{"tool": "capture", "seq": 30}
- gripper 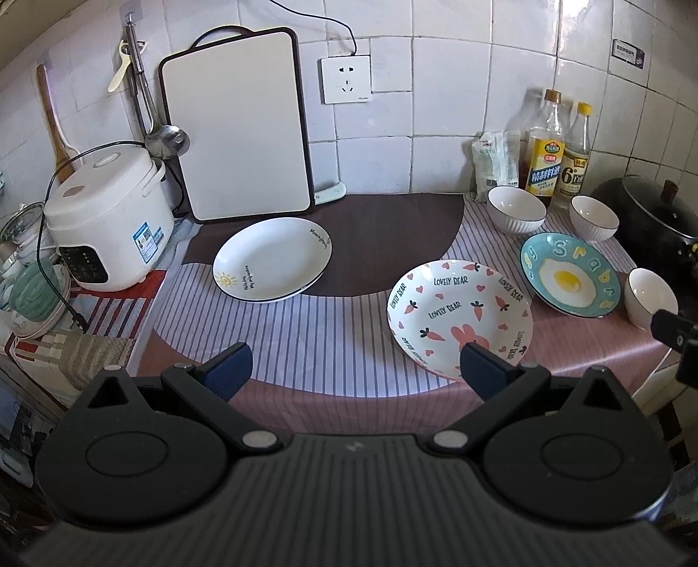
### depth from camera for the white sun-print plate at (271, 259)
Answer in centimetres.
53.6 cm

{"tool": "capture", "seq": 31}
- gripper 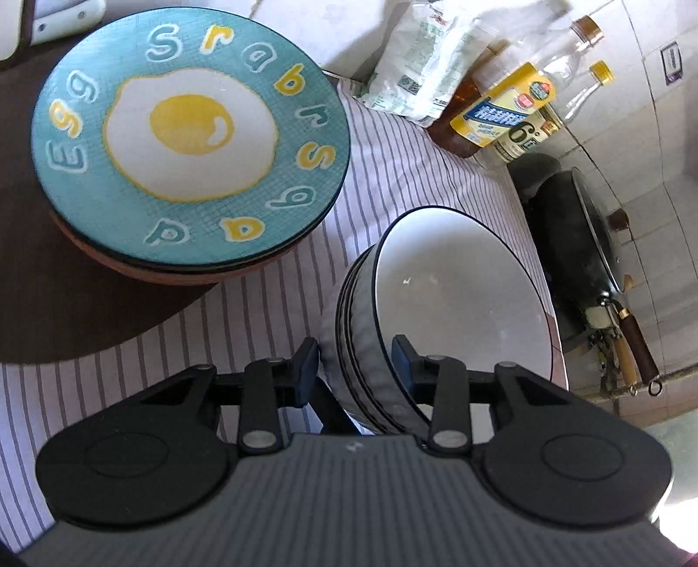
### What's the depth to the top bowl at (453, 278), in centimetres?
19.0 cm

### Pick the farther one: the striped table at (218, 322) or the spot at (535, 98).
the spot at (535, 98)

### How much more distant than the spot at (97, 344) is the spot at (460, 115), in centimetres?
20.6 cm

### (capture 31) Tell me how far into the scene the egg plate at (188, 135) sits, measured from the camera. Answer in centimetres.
15.1 cm

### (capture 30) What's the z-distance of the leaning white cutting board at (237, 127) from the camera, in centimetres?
52.8 cm

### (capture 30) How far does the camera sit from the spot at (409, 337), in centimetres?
40.2 cm

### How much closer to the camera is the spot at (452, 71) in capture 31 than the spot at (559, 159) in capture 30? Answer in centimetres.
24.6 cm

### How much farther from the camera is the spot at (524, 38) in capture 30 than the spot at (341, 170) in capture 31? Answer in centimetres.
24.0 cm

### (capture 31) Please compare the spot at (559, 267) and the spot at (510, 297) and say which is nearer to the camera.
the spot at (510, 297)

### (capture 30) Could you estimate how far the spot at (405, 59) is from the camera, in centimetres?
48.1 cm

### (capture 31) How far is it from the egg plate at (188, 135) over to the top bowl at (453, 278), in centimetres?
17.6 cm

